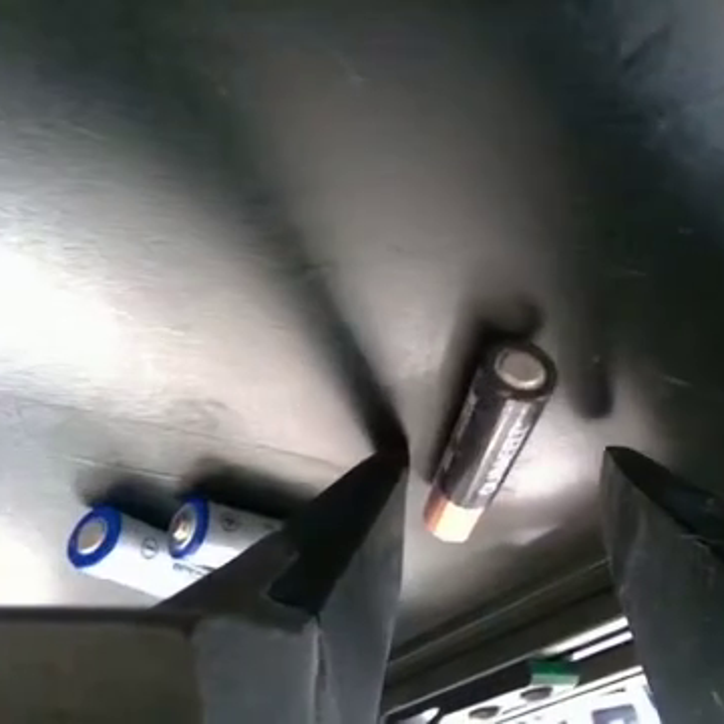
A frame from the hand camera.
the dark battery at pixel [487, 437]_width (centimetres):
1
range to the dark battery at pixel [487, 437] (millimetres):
91
